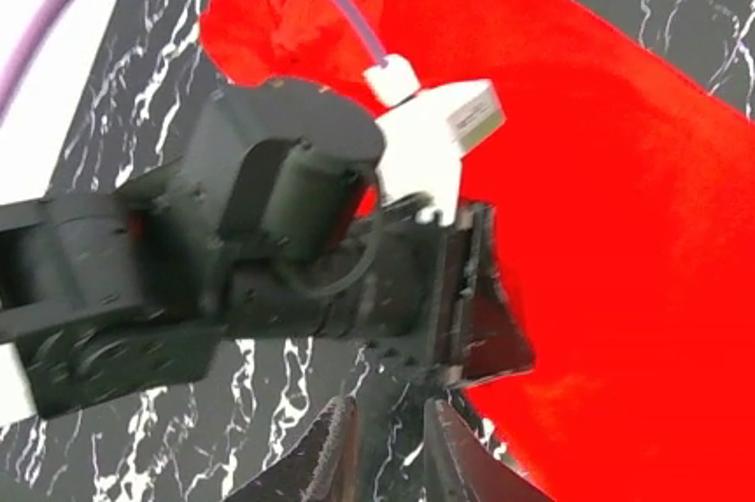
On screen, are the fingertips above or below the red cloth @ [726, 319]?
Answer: below
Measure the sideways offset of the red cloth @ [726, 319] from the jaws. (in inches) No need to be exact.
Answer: 8 inches right
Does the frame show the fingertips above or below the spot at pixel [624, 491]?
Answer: above
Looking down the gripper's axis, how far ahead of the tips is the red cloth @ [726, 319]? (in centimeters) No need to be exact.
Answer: ~18 centimeters
